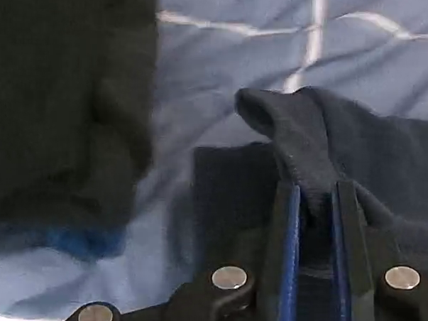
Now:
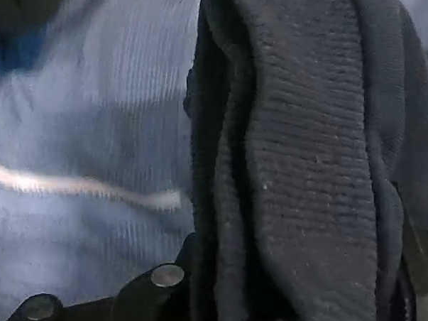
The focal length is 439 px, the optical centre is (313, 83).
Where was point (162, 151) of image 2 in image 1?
hidden
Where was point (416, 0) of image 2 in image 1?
out of view
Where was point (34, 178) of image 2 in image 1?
out of view
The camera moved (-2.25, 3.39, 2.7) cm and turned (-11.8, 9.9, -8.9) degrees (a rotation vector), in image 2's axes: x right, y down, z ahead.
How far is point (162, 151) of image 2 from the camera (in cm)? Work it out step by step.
In image 1: hidden, so can't triangulate
Estimated depth ≈ 17.8 cm
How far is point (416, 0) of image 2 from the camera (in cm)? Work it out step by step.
In image 1: out of view, so can't triangulate
Estimated depth ≈ 36.0 cm
